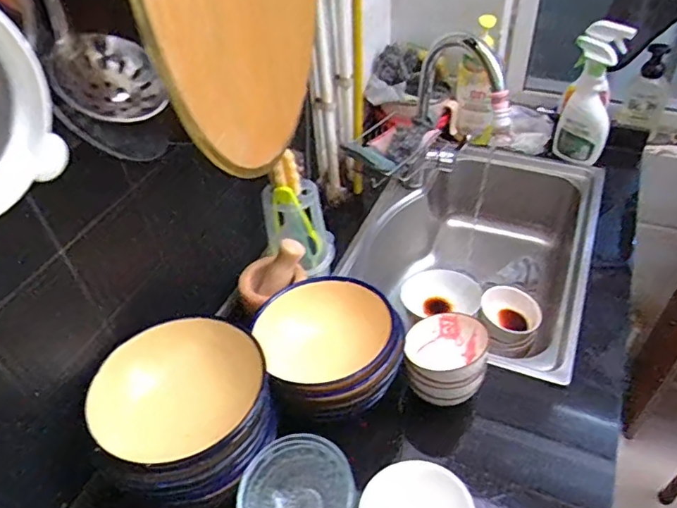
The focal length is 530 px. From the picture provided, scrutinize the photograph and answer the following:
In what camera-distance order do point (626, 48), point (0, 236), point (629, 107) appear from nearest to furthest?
point (0, 236) → point (626, 48) → point (629, 107)

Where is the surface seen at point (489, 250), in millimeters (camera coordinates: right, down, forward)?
(365, -8, 1276)

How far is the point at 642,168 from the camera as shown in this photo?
3.980ft

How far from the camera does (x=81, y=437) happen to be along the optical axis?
0.552 meters

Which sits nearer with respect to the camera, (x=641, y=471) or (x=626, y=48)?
(x=626, y=48)

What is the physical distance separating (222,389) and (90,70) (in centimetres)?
38.3

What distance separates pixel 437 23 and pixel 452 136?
300 millimetres

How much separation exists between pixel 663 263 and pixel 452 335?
90.7 centimetres

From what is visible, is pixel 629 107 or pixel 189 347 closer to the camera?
pixel 189 347

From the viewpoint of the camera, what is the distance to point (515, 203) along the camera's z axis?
1224mm

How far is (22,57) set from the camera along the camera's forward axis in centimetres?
29.1

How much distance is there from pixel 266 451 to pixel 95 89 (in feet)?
1.339

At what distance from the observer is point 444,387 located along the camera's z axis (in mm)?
687

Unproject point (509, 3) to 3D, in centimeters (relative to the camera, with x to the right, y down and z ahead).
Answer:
(36.5, -53.2, 115.3)

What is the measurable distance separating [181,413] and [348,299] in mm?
267

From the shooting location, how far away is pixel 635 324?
4.776 feet

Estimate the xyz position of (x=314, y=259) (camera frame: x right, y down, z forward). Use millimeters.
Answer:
(-40, 10, 912)

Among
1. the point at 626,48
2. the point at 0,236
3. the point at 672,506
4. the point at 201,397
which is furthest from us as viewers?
the point at 672,506

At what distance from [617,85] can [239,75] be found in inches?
38.37

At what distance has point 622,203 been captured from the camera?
127.8cm

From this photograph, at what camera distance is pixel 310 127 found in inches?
39.20

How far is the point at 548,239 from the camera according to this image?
3.964 ft

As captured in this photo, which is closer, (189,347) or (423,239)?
(189,347)
